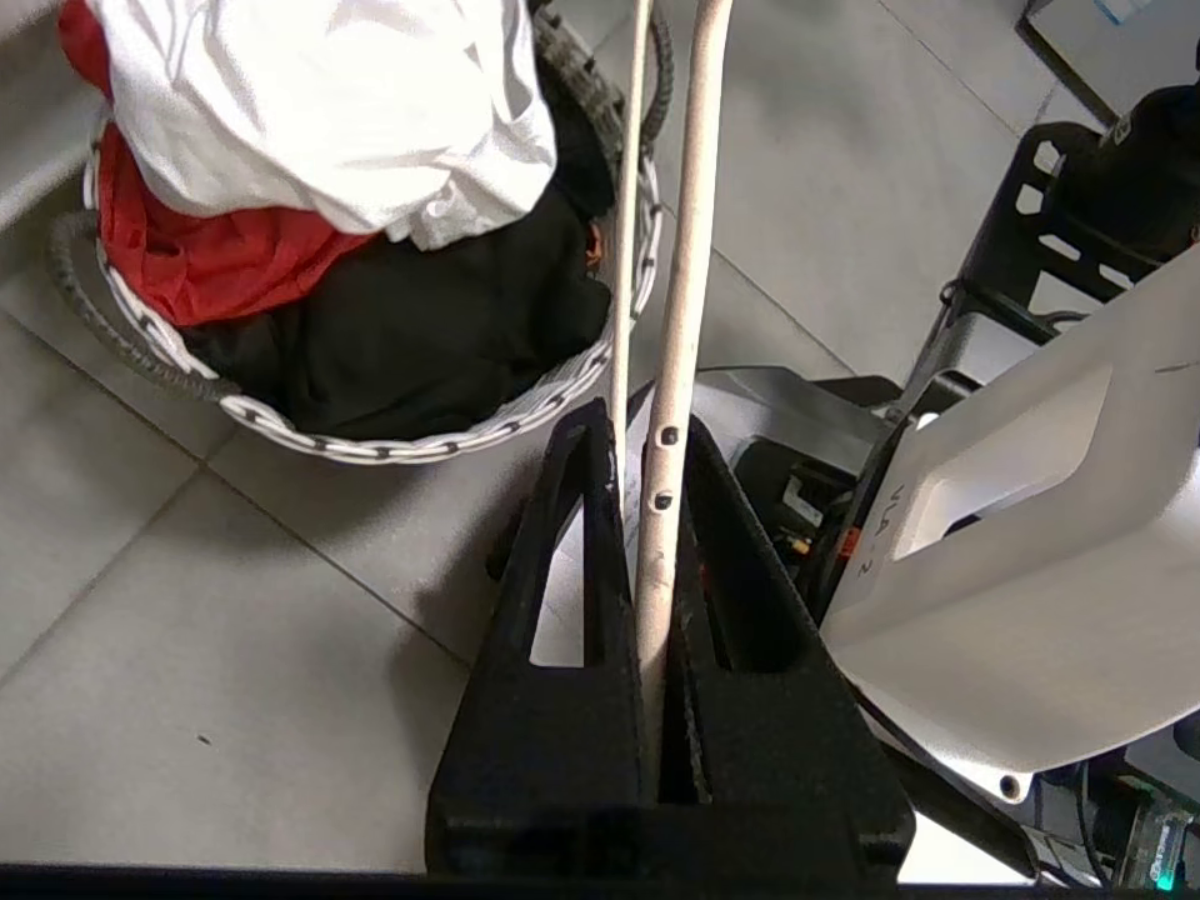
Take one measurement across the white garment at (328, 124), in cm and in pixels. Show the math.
True span ≈ 25.0 cm
Endpoints: (118, 124), (551, 124)
Apparent span = 551 - 118 = 433 px
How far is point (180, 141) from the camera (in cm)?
40.6
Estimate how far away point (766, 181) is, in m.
1.095
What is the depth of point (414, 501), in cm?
82.7
